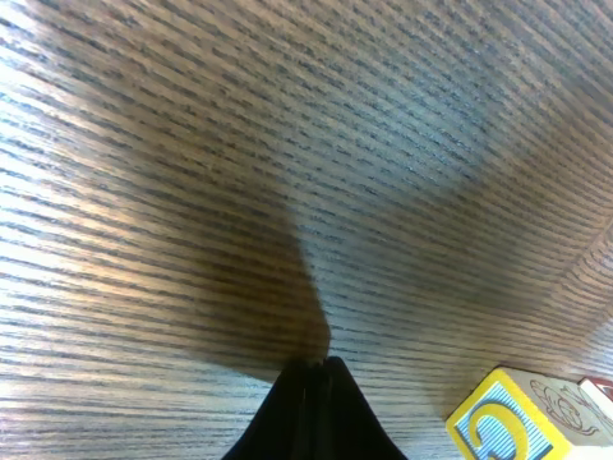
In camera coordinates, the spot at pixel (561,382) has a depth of 14.2 centimetres.
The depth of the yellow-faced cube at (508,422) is 11.7 centimetres.
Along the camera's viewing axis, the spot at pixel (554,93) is 8.0 centimetres out.
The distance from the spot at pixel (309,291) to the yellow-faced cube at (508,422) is 7.9 centimetres.
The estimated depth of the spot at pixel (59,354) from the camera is 7.5 centimetres.
